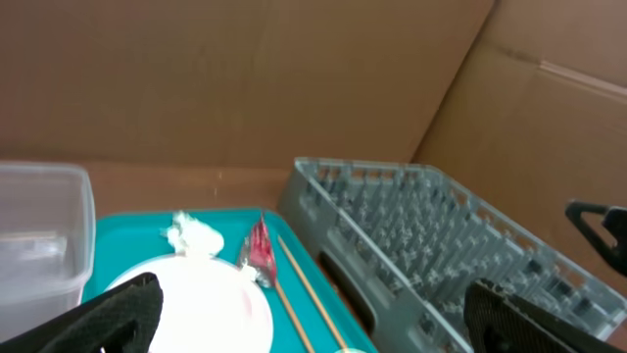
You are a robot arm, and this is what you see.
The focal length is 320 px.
To grasp the red foil wrapper, the jaws have to slide left.
